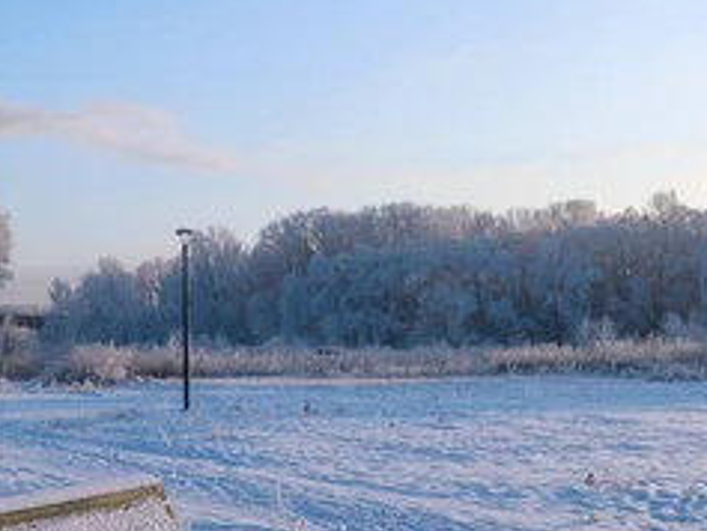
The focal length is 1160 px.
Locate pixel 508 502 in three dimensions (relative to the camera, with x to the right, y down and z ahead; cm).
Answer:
(138, 218, 1117)

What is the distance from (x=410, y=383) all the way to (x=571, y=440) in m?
12.8

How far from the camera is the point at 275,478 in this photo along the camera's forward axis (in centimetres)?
1251

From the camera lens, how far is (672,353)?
3489 cm

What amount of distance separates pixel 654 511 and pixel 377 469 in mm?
3576

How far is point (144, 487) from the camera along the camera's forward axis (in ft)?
18.6

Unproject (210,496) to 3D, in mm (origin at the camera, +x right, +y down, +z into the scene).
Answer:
(-1398, 2248, 11260)

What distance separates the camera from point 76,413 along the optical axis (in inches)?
771

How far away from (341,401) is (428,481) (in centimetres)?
1118

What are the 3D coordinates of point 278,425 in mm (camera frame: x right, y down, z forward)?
(-1201, 2519, 18437)

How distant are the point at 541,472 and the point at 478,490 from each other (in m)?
1.61

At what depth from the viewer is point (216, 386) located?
27.4 meters

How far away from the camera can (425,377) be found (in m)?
32.5

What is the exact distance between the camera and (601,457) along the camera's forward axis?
14.7 metres

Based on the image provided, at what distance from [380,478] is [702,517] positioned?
346 centimetres

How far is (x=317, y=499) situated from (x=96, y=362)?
1881 cm

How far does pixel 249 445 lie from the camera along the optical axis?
1552cm

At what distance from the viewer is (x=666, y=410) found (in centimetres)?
2194
